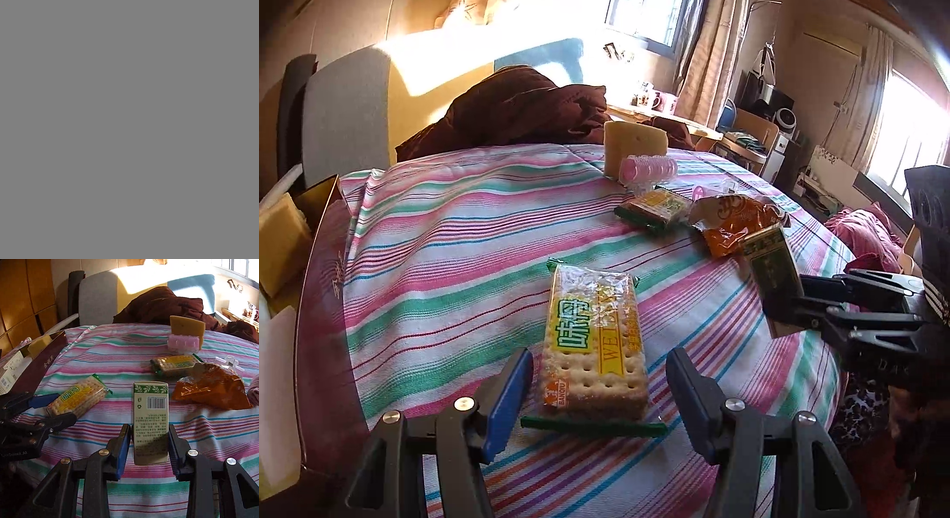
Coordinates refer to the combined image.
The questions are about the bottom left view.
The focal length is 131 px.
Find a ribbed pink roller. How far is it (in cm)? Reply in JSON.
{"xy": [183, 342], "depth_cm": 23.7}
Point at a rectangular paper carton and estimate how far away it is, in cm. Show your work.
Pixel: (150, 418)
Edge pixels: (132, 423), (168, 423)
Span in the image = 168 - 132 = 36 px
Real span ≈ 2.9 cm
Depth = focal length * real span / span in the image = 131 * 2.9 / 36 = 10.6 cm
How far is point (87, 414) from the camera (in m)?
0.171
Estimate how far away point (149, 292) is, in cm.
42.8
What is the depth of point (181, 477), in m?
0.064
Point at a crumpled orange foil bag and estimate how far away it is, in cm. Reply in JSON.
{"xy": [212, 388], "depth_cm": 15.9}
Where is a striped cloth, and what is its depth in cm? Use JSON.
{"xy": [222, 435], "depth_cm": 15.0}
